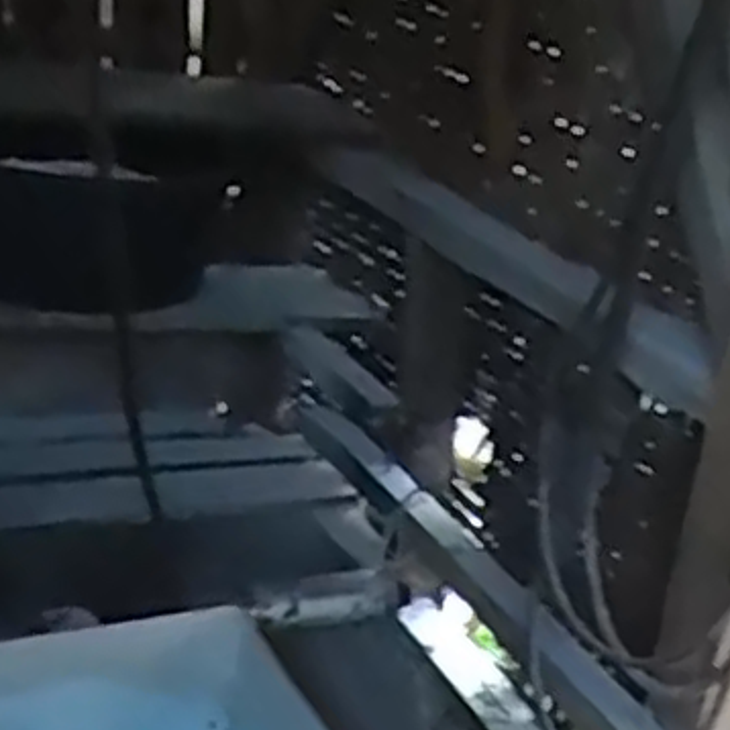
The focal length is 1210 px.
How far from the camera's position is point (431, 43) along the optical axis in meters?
1.54

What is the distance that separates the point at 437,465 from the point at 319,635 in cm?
28.9

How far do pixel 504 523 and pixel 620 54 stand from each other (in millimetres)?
632

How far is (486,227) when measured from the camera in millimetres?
1508

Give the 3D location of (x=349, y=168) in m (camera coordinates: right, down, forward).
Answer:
(-0.020, -0.274, 1.761)

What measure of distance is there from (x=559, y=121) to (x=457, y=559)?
52.8 cm

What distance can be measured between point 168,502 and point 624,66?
1014mm

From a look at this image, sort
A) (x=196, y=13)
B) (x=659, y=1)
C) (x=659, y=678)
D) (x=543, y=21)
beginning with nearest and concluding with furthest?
(x=659, y=678) < (x=659, y=1) < (x=543, y=21) < (x=196, y=13)

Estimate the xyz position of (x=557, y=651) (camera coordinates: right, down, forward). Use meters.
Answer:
(0.206, 0.305, 1.254)

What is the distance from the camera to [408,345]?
1649 mm

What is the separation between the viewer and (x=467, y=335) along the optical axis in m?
1.64

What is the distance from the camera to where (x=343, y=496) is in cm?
200.9

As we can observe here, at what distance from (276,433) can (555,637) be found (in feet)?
3.52

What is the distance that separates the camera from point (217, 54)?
1.98 metres

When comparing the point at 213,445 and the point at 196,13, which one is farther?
the point at 213,445

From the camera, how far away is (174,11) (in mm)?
1845

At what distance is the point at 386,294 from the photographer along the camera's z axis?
1.91 m

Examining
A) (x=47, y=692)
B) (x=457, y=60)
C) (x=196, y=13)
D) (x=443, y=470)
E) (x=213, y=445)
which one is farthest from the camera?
(x=213, y=445)

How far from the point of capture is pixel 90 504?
1.85 metres

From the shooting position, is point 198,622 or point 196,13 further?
point 196,13

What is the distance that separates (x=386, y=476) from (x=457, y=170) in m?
0.44

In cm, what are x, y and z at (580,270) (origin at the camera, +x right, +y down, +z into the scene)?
(25.4, -11.0, 144.2)
